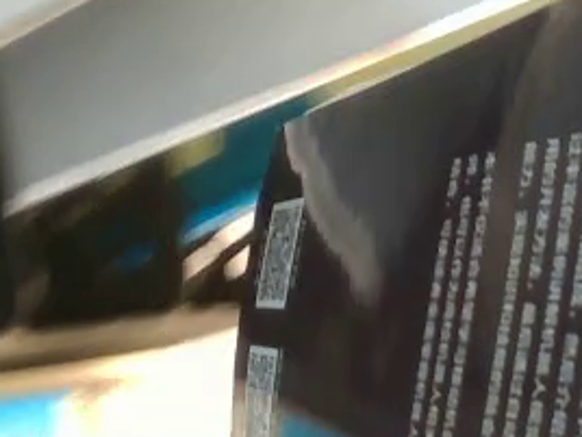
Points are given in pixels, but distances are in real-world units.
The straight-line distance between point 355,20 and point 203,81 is 1.9 inches.
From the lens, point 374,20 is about 13.0 inches away.
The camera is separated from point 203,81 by 14.1 inches.
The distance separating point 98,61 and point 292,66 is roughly 2.5 inches.
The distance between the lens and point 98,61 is 14.8 inches.
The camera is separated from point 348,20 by 13.1 inches.
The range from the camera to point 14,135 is 15.6 inches.
